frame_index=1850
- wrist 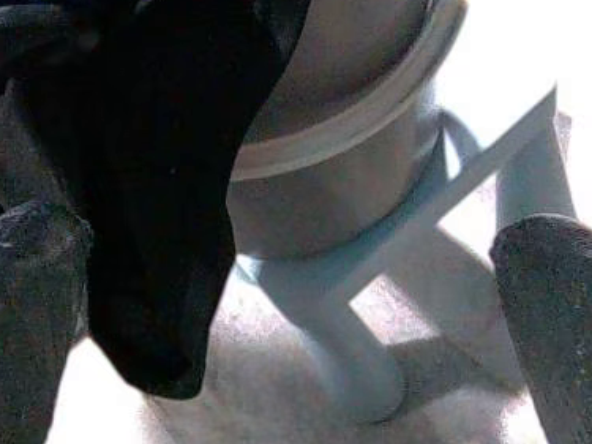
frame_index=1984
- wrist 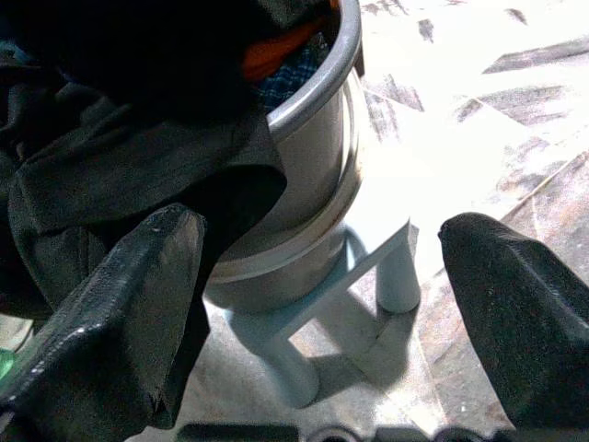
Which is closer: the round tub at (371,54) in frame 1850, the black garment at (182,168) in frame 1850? black garment
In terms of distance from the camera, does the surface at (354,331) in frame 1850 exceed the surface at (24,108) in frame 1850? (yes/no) yes
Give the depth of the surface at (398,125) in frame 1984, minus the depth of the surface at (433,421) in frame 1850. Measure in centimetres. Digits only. 29
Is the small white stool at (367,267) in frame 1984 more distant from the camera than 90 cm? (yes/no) no
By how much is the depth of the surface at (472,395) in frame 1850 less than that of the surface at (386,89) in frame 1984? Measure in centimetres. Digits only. 37
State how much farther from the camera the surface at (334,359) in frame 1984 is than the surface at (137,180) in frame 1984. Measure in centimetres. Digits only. 48
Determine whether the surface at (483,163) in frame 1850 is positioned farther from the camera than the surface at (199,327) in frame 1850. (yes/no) yes
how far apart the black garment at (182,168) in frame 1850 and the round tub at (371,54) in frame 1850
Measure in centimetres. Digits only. 14
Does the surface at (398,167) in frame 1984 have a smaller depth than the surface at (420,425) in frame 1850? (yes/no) no
